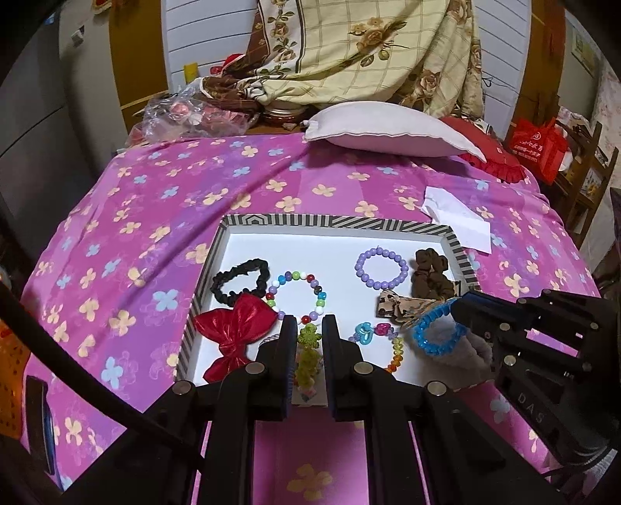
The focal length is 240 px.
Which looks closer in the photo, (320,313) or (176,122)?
(320,313)

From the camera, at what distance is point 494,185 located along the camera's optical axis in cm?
43.4

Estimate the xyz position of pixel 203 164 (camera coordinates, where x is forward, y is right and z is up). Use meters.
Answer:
(0.474, -0.245, 0.218)

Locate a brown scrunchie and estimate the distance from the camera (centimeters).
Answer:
(430, 275), 26.2 centimeters

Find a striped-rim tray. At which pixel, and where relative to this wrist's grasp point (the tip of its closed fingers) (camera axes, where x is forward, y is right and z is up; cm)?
(333, 222), offset (18.6, 3.0, 8.6)

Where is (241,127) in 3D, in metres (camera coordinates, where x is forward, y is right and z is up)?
(0.659, -0.222, 0.429)

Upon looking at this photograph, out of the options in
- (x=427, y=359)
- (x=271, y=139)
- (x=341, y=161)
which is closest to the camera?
(x=427, y=359)

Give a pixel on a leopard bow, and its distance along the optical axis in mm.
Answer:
(399, 306), 230 mm

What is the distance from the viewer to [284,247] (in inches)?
12.57

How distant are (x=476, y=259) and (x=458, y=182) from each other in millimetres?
233

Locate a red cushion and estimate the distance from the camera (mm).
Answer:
(492, 155), 508 mm

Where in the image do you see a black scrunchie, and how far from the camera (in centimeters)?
(240, 279), 28.6 centimeters

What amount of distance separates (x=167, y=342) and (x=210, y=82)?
86.5 cm

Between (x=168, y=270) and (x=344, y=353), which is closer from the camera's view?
(x=344, y=353)

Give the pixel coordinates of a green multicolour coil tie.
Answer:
[308,349]

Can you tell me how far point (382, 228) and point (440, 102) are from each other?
2.700 ft

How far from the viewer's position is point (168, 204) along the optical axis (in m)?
0.388

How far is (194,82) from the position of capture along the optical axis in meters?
0.620

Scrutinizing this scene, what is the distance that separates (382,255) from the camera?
316 mm

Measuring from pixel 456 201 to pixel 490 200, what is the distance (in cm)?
14.6

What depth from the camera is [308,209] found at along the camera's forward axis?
37.6 cm

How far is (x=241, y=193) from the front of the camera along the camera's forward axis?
14.88 inches

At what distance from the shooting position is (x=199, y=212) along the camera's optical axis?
13.52 inches
